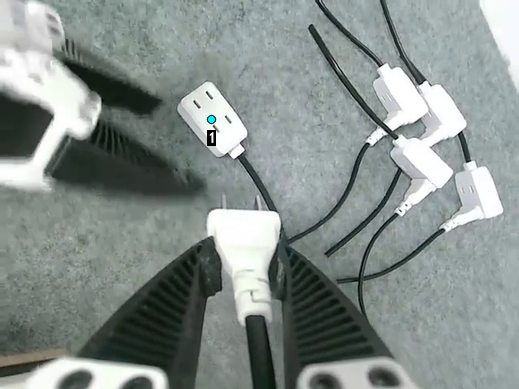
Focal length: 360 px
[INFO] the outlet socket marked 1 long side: 4.9 cm
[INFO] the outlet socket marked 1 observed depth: 26.6 cm
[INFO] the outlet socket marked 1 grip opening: 3.3 cm
